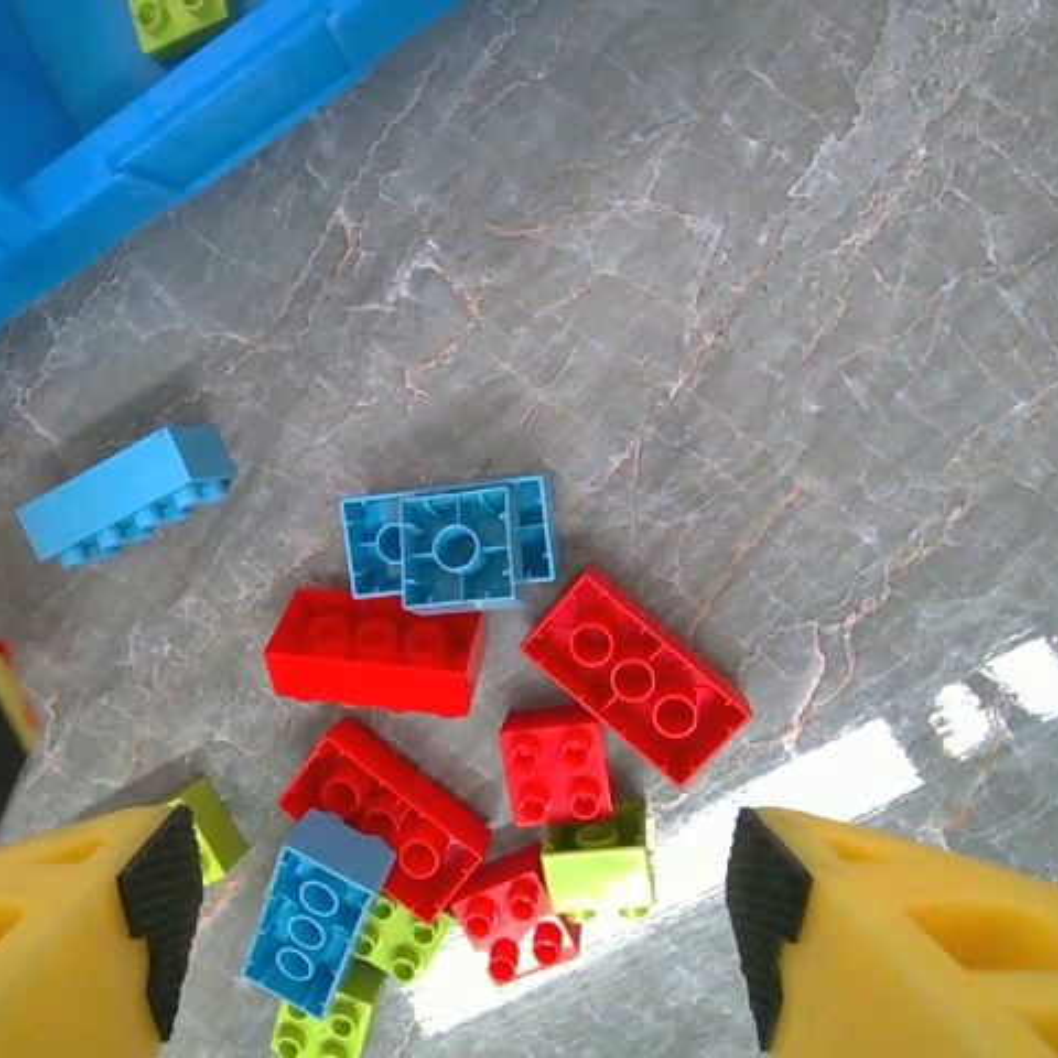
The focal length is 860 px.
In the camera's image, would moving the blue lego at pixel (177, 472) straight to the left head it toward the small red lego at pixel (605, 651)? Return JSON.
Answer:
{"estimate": "no"}
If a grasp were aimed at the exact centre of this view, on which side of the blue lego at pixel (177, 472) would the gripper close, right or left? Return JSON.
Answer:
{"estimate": "right"}
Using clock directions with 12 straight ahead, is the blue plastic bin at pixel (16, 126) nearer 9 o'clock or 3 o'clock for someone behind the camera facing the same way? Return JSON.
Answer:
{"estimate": "9 o'clock"}
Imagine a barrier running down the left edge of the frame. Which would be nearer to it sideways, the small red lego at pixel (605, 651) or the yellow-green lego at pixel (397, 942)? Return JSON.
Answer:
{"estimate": "the yellow-green lego"}
